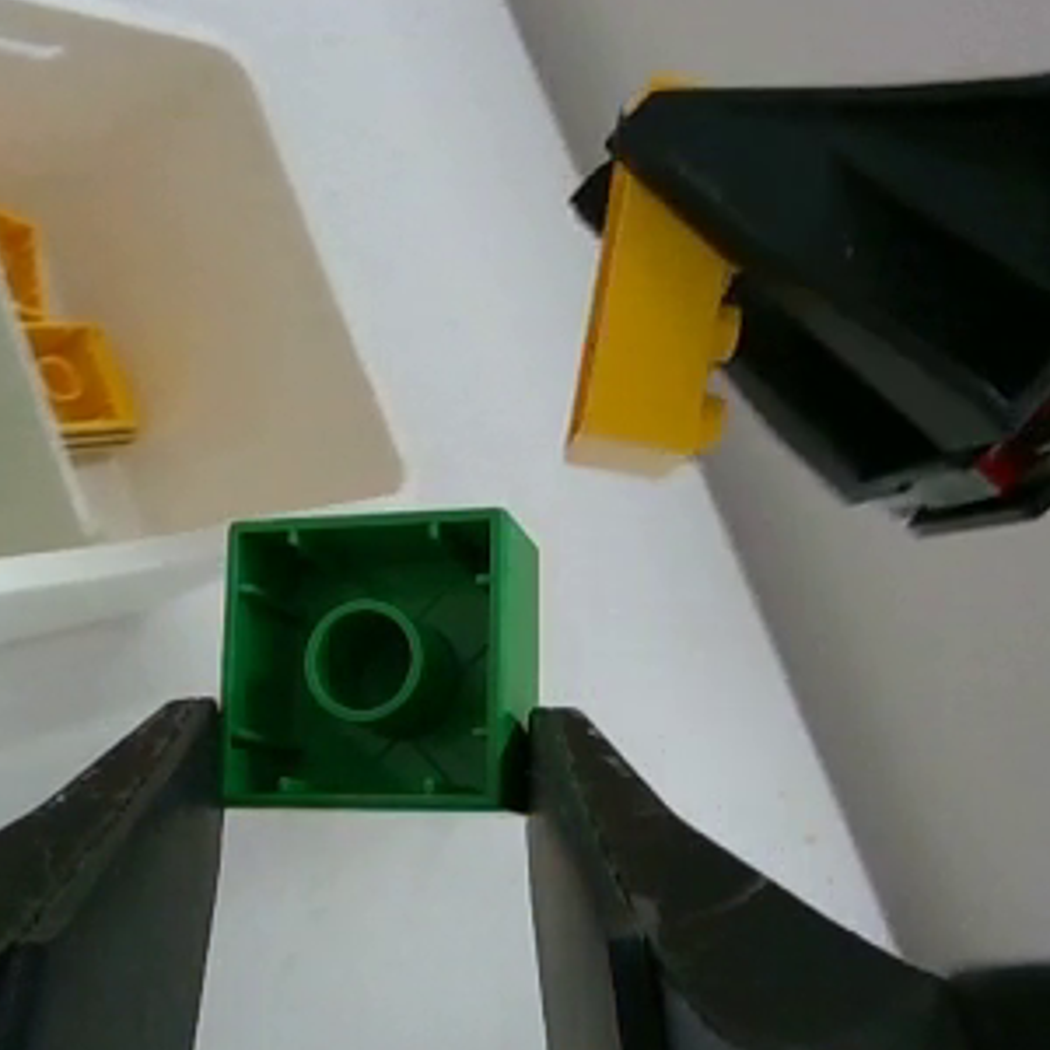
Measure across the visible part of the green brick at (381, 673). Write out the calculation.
Actual span ≈ 3.3 cm
Edges: (381, 516), (381, 806)
Apparent span = 806 - 516 = 290 px
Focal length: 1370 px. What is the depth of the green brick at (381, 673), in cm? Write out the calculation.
Depth = focal length × actual span / apparent span = 1370 × 3.3 / 290 = 15.6 cm
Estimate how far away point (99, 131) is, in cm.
37.5
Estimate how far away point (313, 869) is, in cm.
41.1
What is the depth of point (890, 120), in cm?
22.8
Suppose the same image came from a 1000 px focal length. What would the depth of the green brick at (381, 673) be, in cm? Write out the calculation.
Depth = focal length × actual span / apparent span = 1000 × 3.3 / 290 = 11.4 cm
